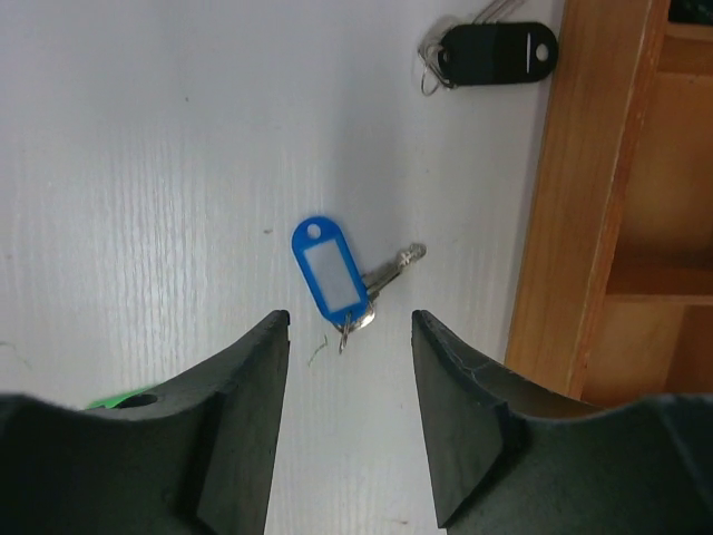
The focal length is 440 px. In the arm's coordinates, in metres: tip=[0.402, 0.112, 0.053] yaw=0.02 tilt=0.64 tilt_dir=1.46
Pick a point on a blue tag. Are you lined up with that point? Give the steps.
Blue tag: at (320, 247)
Where the gripper would land if it went straight down: (342, 284)
Error right in the image: about -0.010 m
Error up in the image: about 0.016 m
Image right, in the arm's axes = (cos(yaw), sin(yaw)) = (cos(0.02), sin(0.02)) = (1.000, 0.020)
Image up, in the arm's axes = (-sin(yaw), cos(yaw)) = (-0.020, 1.000)
Move = error right * image right + error up * image up = -0.010 * (1.000, 0.020) + 0.016 * (-0.020, 1.000) = (-0.010, 0.016) m
Goal = tip + move = (0.402, 0.112) + (-0.010, 0.016) = (0.392, 0.128) m
Length of the move = sqrt((-0.010)^2 + 0.016^2) = 0.019 m
Lined up (within 0.02 m)? 0.019 < 0.02, so yes
